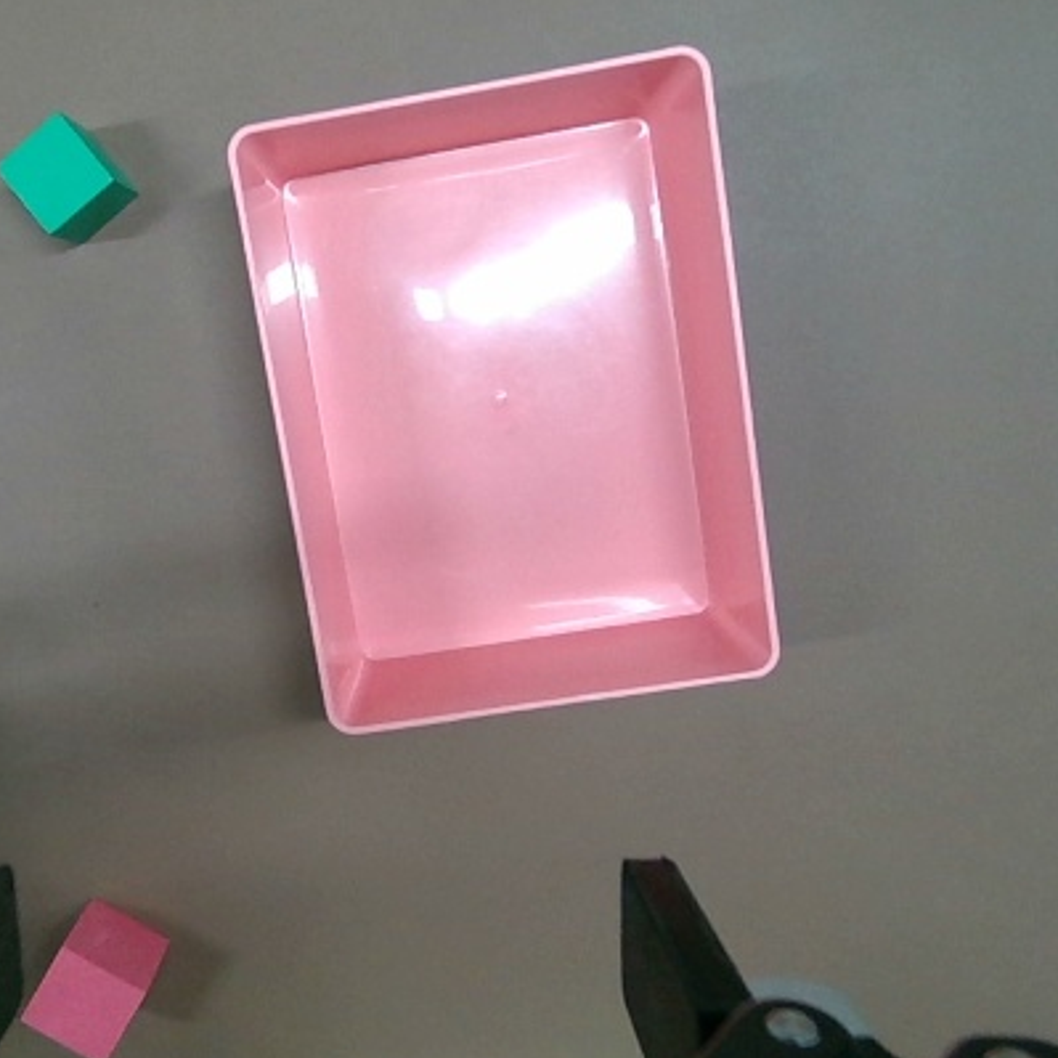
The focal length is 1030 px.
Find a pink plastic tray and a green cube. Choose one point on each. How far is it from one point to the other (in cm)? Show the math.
Pink plastic tray: pixel (497, 274), depth ≈ 60.8 cm
Green cube: pixel (59, 173), depth ≈ 56.5 cm
Offset in the image plane ≈ 25.0 cm
Depth offset = 60.8 - 56.5 = 4.3 cm
Total distance = √(offset in the image plane² + depth offset²) = √(25.0² + 4.3²) = 25.4 cm
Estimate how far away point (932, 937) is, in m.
0.657
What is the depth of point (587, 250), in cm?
60.3
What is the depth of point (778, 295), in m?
0.601
